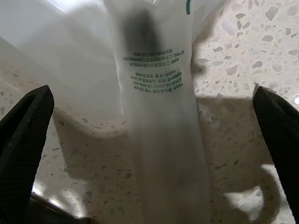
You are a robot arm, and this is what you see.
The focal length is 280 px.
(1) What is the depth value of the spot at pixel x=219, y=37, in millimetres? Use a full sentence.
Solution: Along the camera's viewing axis, the spot at pixel x=219, y=37 is 122 mm out.
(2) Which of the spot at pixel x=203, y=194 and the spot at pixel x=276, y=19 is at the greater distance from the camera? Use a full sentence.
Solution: Of the two, the spot at pixel x=203, y=194 and the spot at pixel x=276, y=19, the farther is the spot at pixel x=203, y=194.
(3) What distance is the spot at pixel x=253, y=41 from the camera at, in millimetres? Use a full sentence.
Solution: Along the camera's viewing axis, the spot at pixel x=253, y=41 is 122 mm out.
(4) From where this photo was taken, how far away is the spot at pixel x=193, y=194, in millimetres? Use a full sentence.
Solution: From the viewpoint of this photo, the spot at pixel x=193, y=194 is 149 mm away.
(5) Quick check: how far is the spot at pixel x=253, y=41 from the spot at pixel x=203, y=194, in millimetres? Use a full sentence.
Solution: distance from the spot at pixel x=253, y=41 to the spot at pixel x=203, y=194 is roughly 83 mm
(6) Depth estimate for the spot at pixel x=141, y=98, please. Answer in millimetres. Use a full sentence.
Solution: Measured from the camera, the spot at pixel x=141, y=98 is 130 mm away.
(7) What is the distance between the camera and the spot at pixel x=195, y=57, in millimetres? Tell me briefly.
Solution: The depth of the spot at pixel x=195, y=57 is 126 mm.
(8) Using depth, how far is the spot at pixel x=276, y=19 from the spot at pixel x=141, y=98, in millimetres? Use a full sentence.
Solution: The distance of the spot at pixel x=276, y=19 from the spot at pixel x=141, y=98 is about 66 mm.
